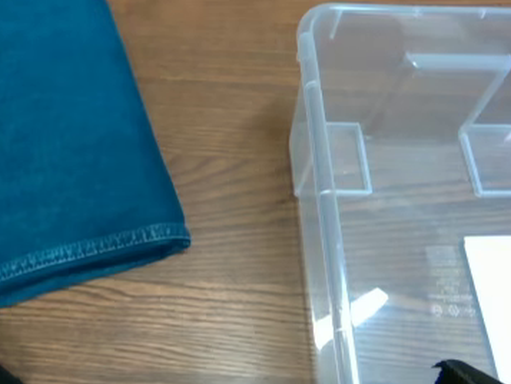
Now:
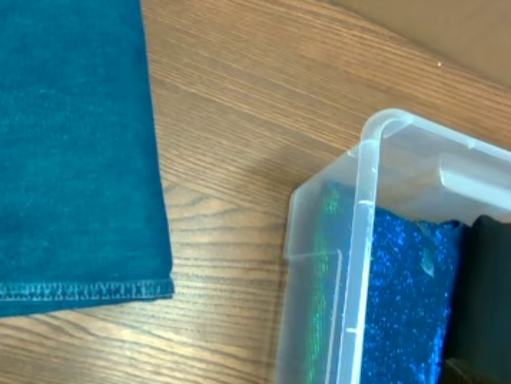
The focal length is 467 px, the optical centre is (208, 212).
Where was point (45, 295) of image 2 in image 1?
[68, 256]
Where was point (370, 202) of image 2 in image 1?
[314, 84]
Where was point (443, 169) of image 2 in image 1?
[411, 53]
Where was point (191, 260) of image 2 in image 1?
[208, 214]
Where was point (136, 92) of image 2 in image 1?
[118, 81]
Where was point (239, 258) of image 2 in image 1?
[254, 204]
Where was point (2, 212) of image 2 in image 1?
[20, 193]
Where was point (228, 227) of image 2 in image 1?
[237, 179]
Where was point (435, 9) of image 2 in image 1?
out of view
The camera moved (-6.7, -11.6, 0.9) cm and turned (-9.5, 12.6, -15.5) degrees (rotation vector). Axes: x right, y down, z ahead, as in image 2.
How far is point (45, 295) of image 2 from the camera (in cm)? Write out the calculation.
Same point in image 1: (68, 256)
Lens distortion: small
Without the rotation = (68, 256) rotated by (9.5, -12.6, 15.5) degrees = (-51, 121)
Shift in y = 121 - 295 = -174 px
Pixels from centre = 121 - 212 = -91 px
Depth = (focal length * move down - pixels from centre * move ahead) / shift = (467 * (-11.6) - (-91) * 0.9) / (-174) = (-5417.2 - (-81.9)) / (-174) = -5335.3 / (-174) = 30.7 cm
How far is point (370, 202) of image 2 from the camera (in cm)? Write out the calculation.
Same point in image 1: (314, 84)
Lens distortion: small
Without the rotation = (314, 84) rotated by (9.5, -12.6, 15.5) degrees = (255, 23)
Shift in y = 23 - 202 = -179 px
Pixels from centre = 23 - 212 = -189 px
Depth = (focal length * move down - pixels from centre * move ahead) / shift = (467 * (-11.6) - (-189) * 0.9) / (-179) = (-5417.2 - (-170.1)) / (-179) = -5247.1 / (-179) = 29.3 cm
